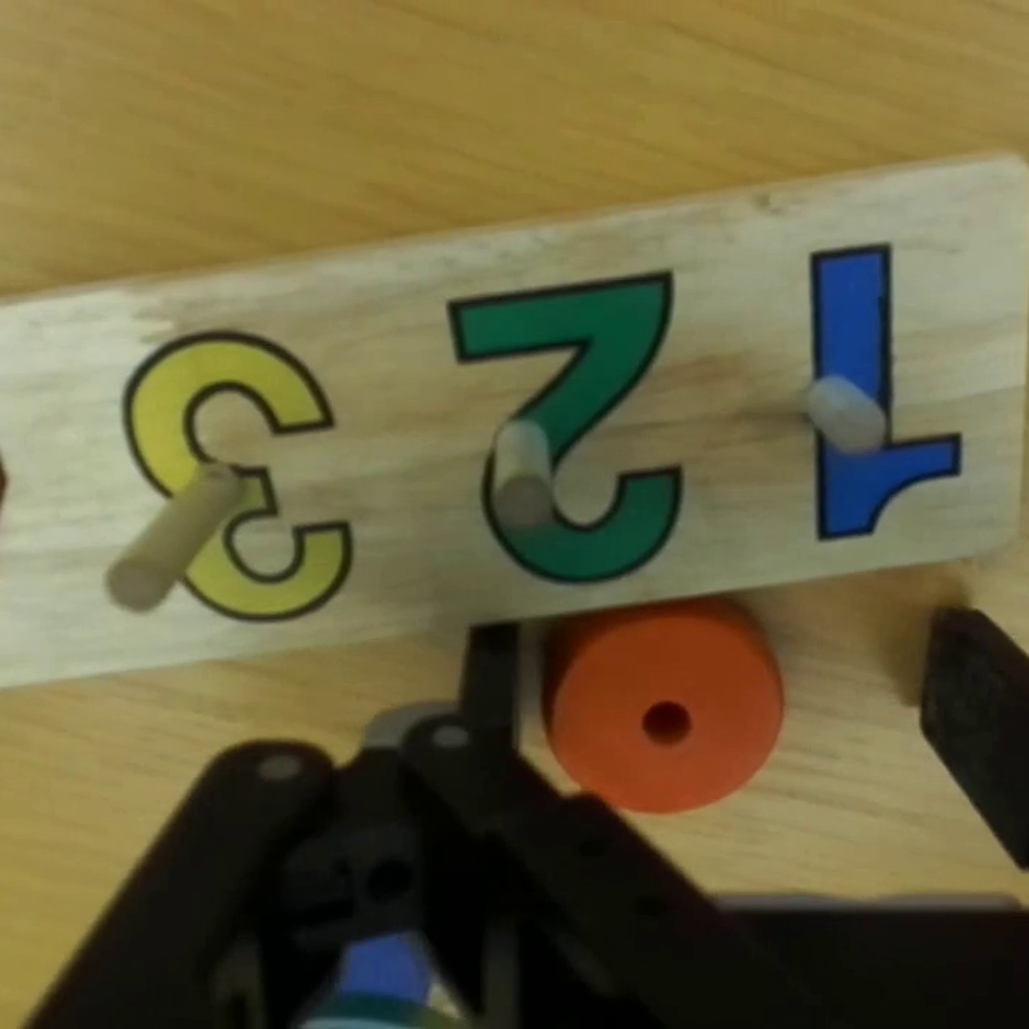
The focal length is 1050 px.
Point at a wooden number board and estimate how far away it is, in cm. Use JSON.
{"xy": [399, 430], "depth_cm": 14.1}
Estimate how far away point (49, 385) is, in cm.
13.7
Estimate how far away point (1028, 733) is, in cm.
13.1
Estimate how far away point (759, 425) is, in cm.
14.2
